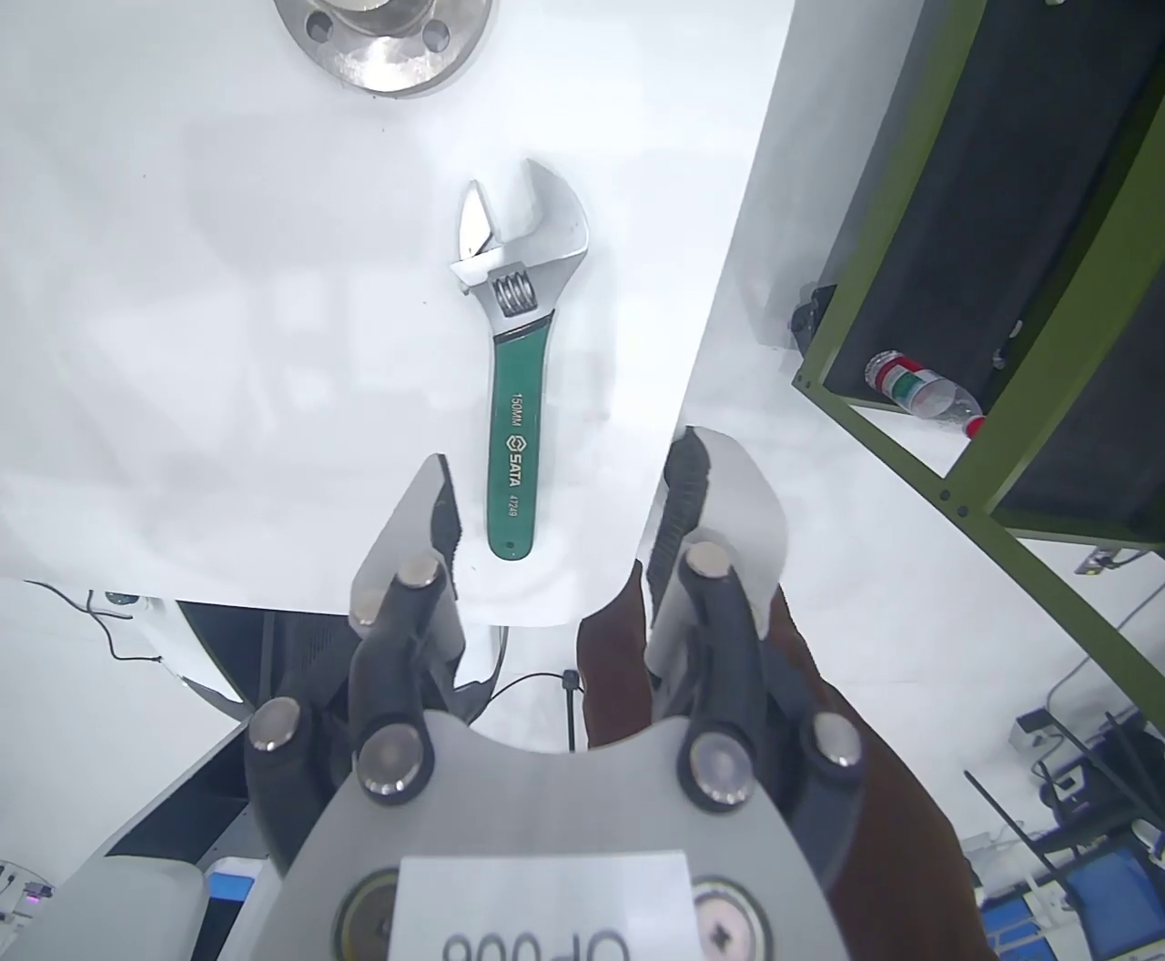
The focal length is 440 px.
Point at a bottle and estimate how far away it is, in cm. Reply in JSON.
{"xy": [916, 389], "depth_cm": 59.8}
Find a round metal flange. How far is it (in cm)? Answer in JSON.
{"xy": [394, 48], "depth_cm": 10.6}
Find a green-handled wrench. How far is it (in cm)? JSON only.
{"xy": [520, 278], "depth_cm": 13.6}
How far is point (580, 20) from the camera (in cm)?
10.7
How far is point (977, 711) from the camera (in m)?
1.529
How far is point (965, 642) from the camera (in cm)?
128.9
